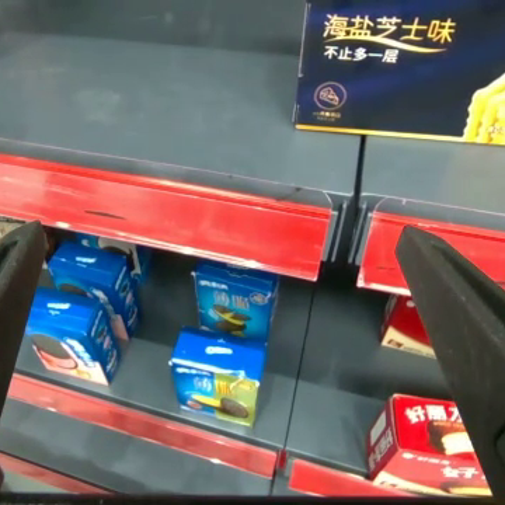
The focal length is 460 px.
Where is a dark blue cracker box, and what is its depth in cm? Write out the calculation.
Position in the image: (216, 364)
Opposite edges: (170, 366), (258, 384)
Size in pixels = √((258 - 170)² + (384 - 366)²) = 90 px
Actual size ≈ 9.4 cm
Depth = focal length · actual size / size in pixels = 460 · 9.4 / 90 = 48.0 cm
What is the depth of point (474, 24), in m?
0.20
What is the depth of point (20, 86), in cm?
32.6
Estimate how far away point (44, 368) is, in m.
0.62
